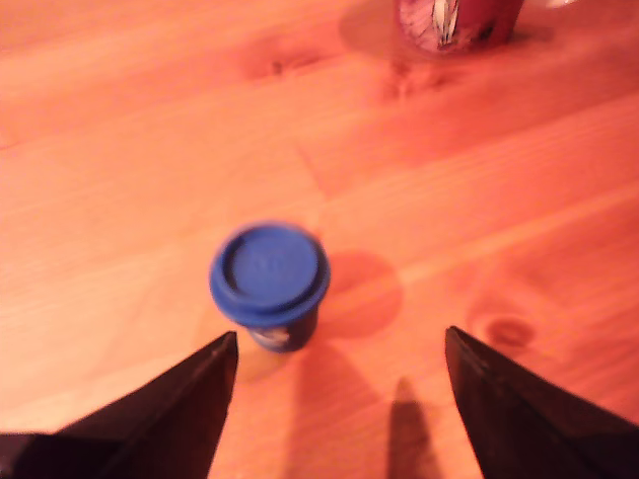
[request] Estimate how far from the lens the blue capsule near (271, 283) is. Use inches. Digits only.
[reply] 5.2
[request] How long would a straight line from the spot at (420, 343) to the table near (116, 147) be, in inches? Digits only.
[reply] 6.8
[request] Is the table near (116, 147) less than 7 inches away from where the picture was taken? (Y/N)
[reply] N.
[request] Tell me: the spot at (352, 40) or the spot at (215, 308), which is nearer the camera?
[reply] spot at (215, 308)
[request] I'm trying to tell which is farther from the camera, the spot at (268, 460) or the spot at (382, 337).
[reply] spot at (382, 337)
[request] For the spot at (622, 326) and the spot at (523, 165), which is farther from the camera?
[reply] spot at (523, 165)
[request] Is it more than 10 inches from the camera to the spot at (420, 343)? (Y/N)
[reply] N.
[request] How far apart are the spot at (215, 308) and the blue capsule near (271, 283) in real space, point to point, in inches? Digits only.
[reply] 2.0
